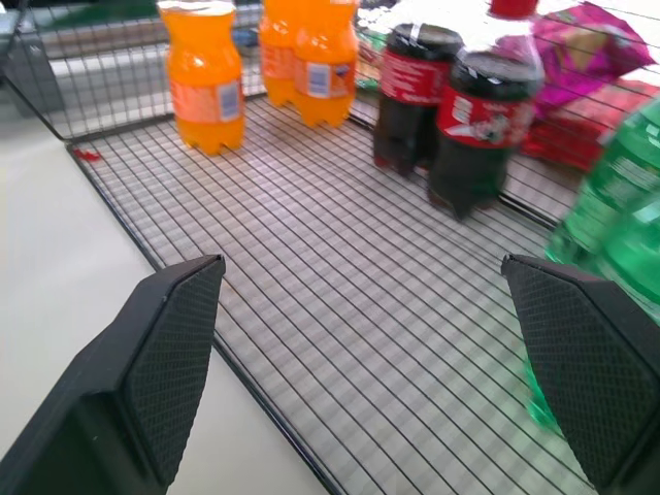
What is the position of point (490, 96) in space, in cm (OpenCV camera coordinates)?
(10.3, -9.4, 25.4)

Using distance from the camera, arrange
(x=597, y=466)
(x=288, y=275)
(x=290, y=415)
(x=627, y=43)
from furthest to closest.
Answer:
(x=627, y=43), (x=288, y=275), (x=290, y=415), (x=597, y=466)

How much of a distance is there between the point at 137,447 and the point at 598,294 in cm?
8.0

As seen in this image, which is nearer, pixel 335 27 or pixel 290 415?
pixel 290 415

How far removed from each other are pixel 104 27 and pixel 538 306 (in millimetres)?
491

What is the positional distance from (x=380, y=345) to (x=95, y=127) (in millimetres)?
350

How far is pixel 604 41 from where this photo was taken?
0.362 m

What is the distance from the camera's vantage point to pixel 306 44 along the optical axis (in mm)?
375

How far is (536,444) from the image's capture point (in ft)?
0.653

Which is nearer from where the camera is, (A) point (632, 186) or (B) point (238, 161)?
(A) point (632, 186)

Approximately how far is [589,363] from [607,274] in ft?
0.343

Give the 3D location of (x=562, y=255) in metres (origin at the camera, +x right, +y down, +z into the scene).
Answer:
(0.158, 0.006, 0.271)

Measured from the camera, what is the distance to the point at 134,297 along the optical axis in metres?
0.073

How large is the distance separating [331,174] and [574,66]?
0.807ft

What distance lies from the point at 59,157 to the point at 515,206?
0.395m

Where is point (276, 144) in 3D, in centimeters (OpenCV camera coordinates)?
(-4.8, -9.8, 39.5)

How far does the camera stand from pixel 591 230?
0.828 feet

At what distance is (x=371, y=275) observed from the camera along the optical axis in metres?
0.275

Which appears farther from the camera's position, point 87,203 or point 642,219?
point 87,203

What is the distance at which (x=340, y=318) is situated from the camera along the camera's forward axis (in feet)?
0.810

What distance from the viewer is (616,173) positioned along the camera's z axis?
0.719 ft

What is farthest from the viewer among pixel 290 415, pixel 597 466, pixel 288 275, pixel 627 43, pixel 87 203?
pixel 627 43

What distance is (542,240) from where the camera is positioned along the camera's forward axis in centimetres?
31.4
